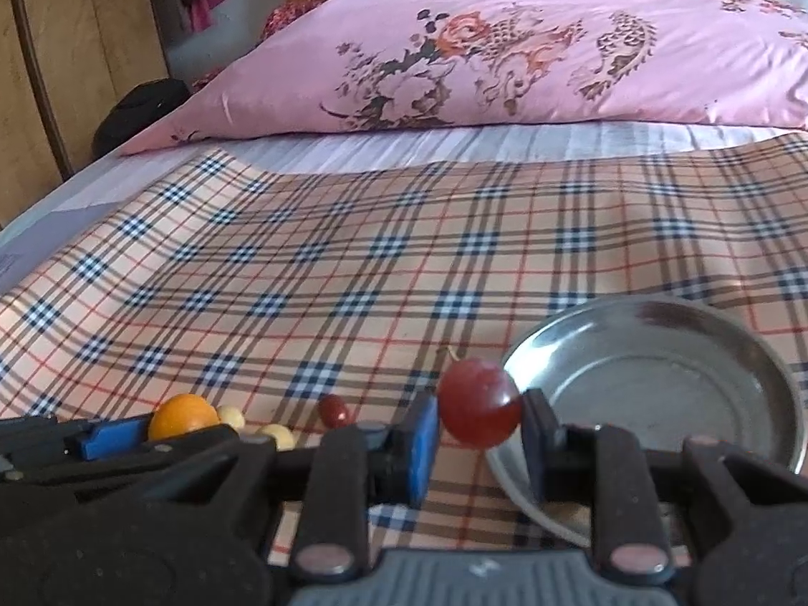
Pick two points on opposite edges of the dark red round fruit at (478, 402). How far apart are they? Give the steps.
Real size ≈ 2.5 cm
Opposite edges: (478, 358), (478, 449)
Apparent size = 449 - 358 = 91 px
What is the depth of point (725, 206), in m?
0.53
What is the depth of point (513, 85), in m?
0.85
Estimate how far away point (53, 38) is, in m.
1.43
